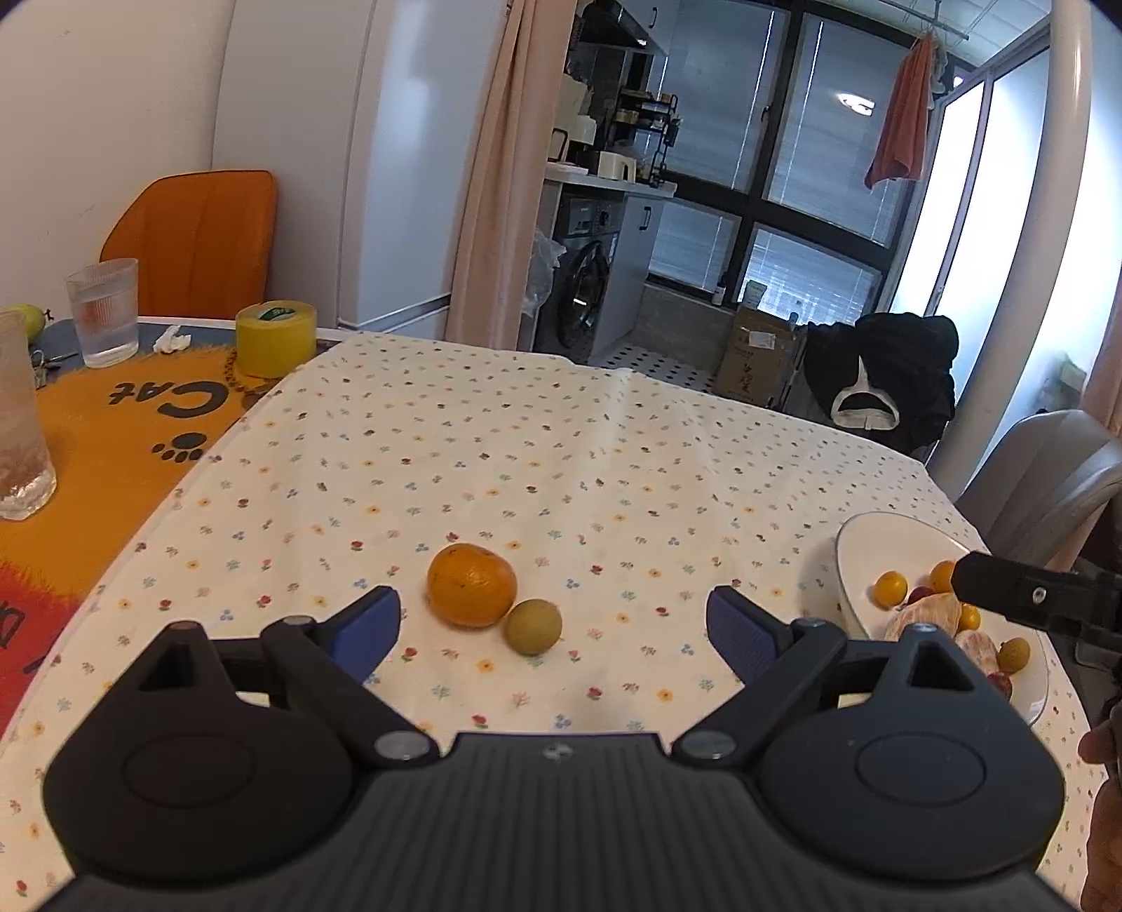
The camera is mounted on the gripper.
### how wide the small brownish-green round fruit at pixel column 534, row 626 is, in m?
It's about 0.030 metres across.

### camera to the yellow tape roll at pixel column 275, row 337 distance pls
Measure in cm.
Its depth is about 40.4 centimetres.

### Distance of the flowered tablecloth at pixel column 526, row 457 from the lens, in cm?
The flowered tablecloth at pixel column 526, row 457 sits about 38.8 centimetres away.

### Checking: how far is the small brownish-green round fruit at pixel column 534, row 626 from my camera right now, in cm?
The depth is 23.8 centimetres.

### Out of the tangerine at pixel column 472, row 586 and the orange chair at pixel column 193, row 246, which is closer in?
The tangerine is closer.

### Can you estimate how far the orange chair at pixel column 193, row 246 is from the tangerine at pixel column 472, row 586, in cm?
It's about 104.8 centimetres.

